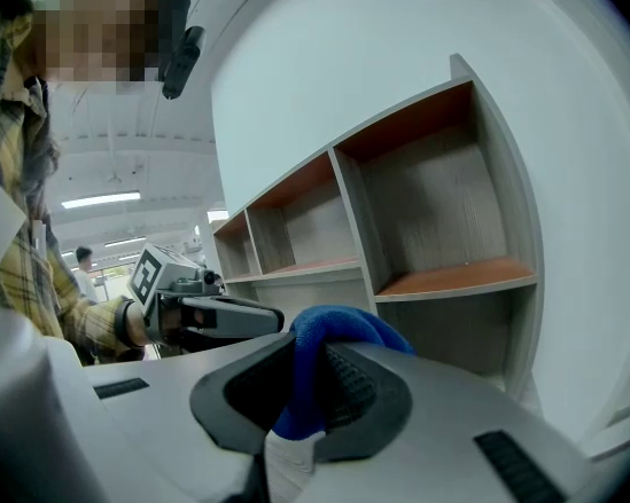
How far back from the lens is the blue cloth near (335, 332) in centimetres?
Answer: 9.7 cm
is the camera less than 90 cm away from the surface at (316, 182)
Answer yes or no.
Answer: Yes
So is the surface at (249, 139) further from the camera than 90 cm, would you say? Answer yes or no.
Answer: No
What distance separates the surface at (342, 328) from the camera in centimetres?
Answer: 9.8 cm
